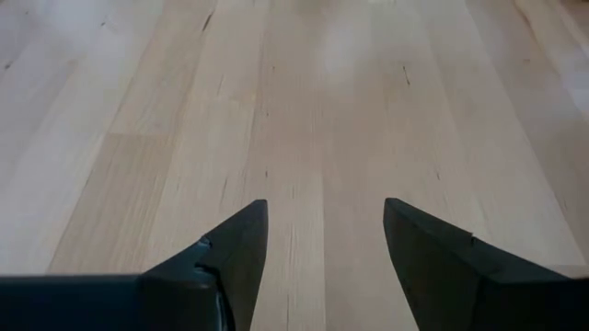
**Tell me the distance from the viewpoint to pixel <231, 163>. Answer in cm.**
18.7 centimetres.

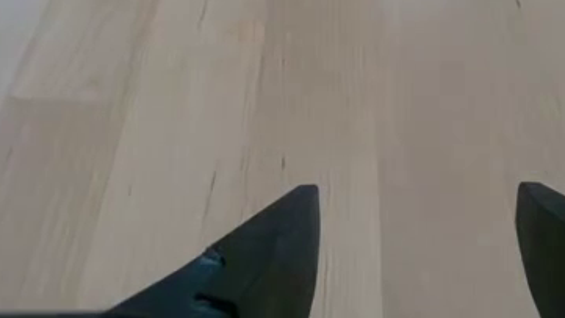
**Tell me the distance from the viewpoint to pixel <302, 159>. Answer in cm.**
18.7 centimetres.

